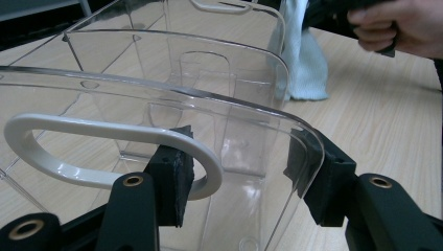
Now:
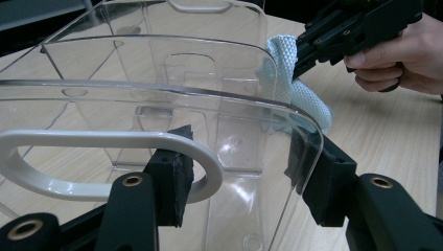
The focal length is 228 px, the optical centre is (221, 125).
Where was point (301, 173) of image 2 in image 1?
on the gripper
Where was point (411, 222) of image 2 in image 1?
on the gripper
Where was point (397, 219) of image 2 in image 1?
on the gripper
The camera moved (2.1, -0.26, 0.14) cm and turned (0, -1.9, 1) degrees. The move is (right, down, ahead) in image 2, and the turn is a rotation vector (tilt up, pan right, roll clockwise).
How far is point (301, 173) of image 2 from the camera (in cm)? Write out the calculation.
In image 1: it moves with the camera, so can't triangulate
Depth ~ 8.3 cm
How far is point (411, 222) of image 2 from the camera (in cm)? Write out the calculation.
In image 1: it moves with the camera, so can't triangulate
Depth ~ 5.3 cm
